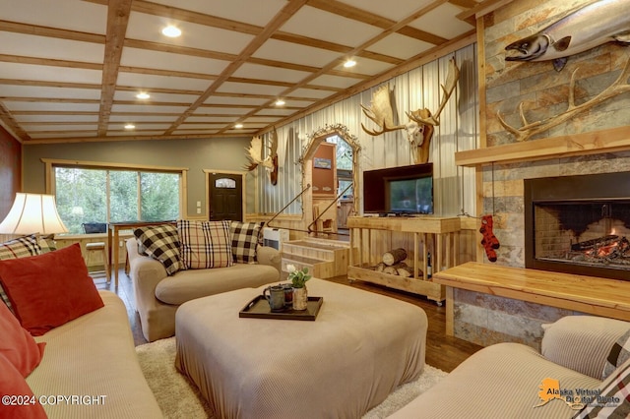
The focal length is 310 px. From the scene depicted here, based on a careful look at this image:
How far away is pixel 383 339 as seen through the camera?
1665 millimetres

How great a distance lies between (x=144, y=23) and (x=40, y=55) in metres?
1.17

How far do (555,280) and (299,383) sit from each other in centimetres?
208

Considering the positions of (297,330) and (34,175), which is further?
(34,175)

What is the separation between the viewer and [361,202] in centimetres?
507

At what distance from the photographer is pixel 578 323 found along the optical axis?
4.34ft

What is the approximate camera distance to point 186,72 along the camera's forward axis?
12.5 ft

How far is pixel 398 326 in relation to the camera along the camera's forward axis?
1778mm

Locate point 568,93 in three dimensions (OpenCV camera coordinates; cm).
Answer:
(197, -90, 242)

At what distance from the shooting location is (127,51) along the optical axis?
3135 mm

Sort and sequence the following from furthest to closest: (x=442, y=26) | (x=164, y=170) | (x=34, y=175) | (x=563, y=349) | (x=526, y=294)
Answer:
(x=164, y=170) → (x=34, y=175) → (x=442, y=26) → (x=526, y=294) → (x=563, y=349)

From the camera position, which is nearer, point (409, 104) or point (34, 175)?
point (409, 104)

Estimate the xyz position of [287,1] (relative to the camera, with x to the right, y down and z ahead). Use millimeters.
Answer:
(-233, -1791, 2678)

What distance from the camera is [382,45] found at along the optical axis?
3707mm

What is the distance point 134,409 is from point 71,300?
1.11 metres

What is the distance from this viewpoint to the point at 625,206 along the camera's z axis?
2.26 m

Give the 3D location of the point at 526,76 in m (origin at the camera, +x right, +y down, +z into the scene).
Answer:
(1.81, -1.14, 2.67)

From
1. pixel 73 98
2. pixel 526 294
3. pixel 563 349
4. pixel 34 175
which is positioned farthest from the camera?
pixel 34 175

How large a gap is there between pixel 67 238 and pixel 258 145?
13.7ft

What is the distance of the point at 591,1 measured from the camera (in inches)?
89.7

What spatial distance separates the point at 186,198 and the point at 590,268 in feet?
23.6

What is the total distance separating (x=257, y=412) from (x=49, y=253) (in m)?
1.57

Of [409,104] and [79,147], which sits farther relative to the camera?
[79,147]
